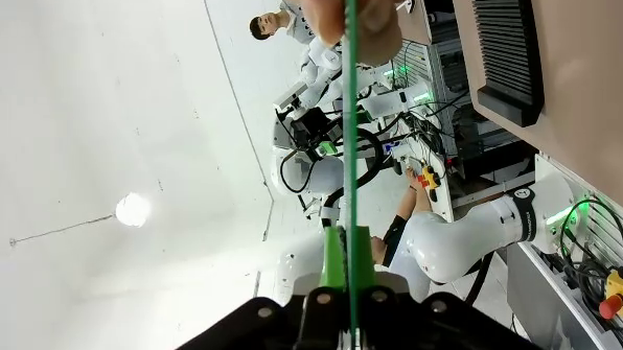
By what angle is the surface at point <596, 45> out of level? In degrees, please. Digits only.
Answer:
0
